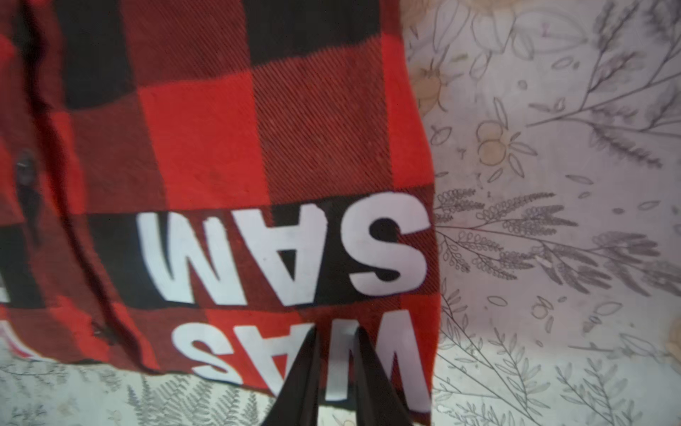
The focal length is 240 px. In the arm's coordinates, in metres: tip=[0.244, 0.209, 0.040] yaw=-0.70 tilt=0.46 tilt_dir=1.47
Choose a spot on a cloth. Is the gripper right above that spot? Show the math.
Cloth: pixel (216, 181)
Going straight down, the gripper lands at: (334, 342)
Error right in the image ≈ -0.036 m
Error up in the image ≈ 0.060 m
Image right, in the arm's axes = (cos(yaw), sin(yaw)) = (cos(-0.70), sin(-0.70)) = (0.765, -0.644)
Image up, in the arm's axes = (-sin(yaw), cos(yaw)) = (0.644, 0.765)
Move = error right · image right + error up · image up = -0.036 · (0.765, -0.644) + 0.060 · (0.644, 0.765) = (0.011, 0.069) m
Target = tip + move = (0.244, 0.209) + (0.011, 0.069) = (0.255, 0.278) m
Length of the move = √(0.011² + 0.069²) = 0.070 m
Lined up (within 0.02 m)? 0.070 ≥ 0.02, so no
